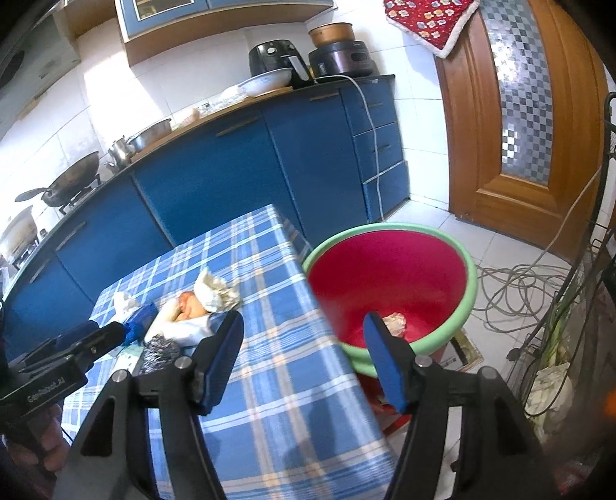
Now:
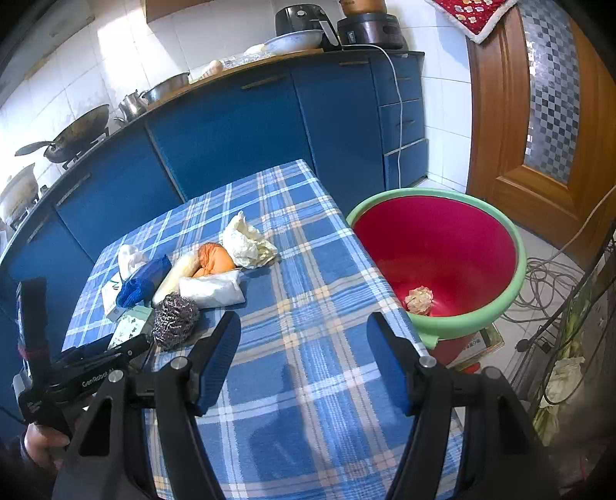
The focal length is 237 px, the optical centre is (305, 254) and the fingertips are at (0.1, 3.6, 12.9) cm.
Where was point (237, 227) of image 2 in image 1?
[204, 280]
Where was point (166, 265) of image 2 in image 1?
[154, 310]
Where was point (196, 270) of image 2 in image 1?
[178, 314]
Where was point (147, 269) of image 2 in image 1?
[139, 314]
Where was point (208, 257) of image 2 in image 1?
[186, 304]
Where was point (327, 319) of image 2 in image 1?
[274, 355]
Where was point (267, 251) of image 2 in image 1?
[231, 299]
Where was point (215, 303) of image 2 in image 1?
[191, 342]
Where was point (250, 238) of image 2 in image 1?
[216, 289]
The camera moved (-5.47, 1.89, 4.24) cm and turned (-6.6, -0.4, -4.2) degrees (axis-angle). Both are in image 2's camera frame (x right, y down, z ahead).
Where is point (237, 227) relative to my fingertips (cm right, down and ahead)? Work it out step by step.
Match in image 1: (204, 280)
Lens distortion: too large to triangulate
Depth ≈ 23.0 cm
Right of the camera ≈ -6.8 cm
Down from the camera ≈ -2.8 cm
From the fingertips = (right, down, depth) - fingertips = (-6.8, -2.8, 23.0) - (0.1, 3.6, 12.9) = (-6.9, -6.4, 10.1) cm
Between the fingers? no
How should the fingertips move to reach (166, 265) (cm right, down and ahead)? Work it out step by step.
Match in image 1: (154, 310)
Lens distortion: too large to triangulate
Depth ≈ 26.2 cm
Right of the camera ≈ -17.5 cm
Down from the camera ≈ 1.4 cm
From the fingertips = (right, down, depth) - fingertips = (-17.5, 1.4, 26.2) - (0.1, 3.6, 12.9) = (-17.6, -2.2, 13.3) cm
Between the fingers? no
